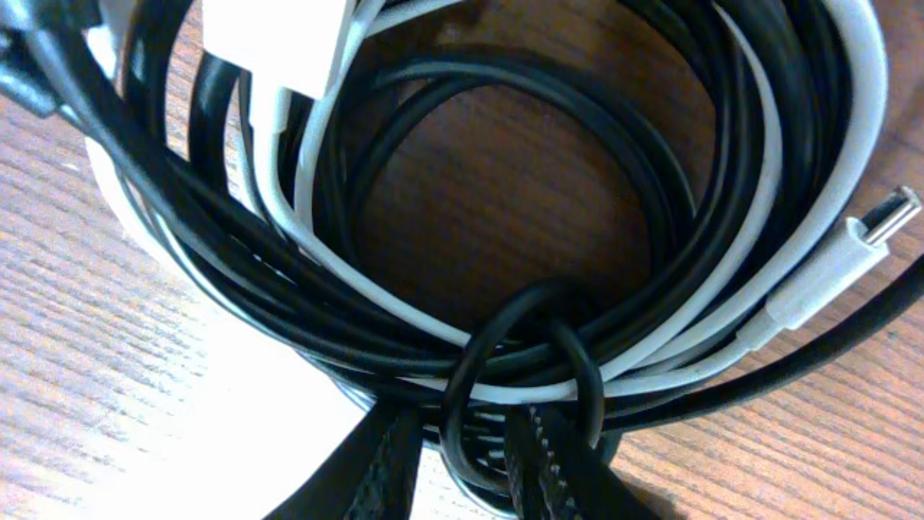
the white plug @ 277,36 left/right of gripper	Left
Gripper-view vertical move to the white plug @ 277,36	Up
